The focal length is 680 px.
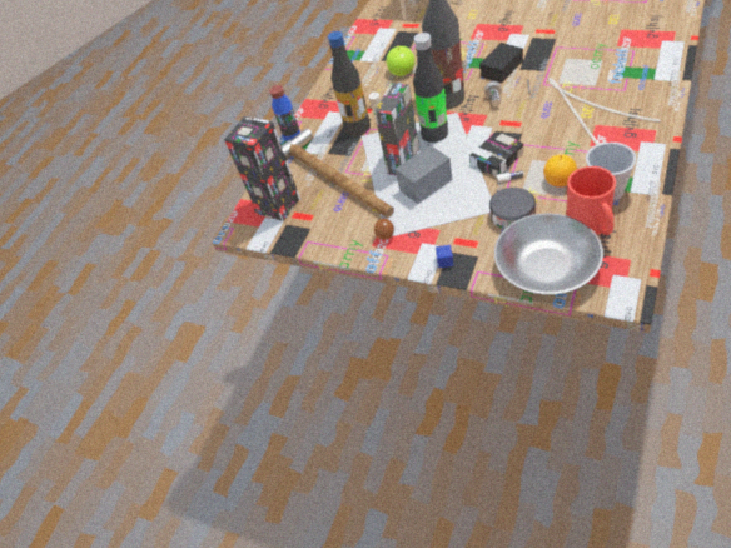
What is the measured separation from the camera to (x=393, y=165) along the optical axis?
53.88 inches

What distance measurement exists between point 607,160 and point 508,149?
0.19 meters

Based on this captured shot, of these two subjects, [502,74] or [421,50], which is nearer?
[421,50]

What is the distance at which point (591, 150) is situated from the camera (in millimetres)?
1221

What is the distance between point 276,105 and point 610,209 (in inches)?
28.78

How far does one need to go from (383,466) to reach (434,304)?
1.888ft

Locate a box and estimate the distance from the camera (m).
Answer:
(501, 61), 1.508 m

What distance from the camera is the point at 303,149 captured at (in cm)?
146.2

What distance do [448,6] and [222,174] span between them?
1.71 meters

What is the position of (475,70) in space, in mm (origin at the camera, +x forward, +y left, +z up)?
(1566, -252, 469)

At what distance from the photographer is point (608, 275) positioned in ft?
3.75

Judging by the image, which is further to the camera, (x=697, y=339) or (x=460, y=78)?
(x=697, y=339)

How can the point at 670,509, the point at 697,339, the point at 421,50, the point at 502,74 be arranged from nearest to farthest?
the point at 421,50, the point at 502,74, the point at 670,509, the point at 697,339

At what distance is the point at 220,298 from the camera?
242.8 centimetres

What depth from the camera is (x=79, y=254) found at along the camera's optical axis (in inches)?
106.85

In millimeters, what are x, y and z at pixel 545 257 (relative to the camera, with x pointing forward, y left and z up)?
(1186, -314, 30)

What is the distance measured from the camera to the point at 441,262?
3.957 ft

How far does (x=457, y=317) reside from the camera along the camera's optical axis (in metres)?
2.19

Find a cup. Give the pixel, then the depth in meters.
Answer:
(613, 163), 1.246 meters
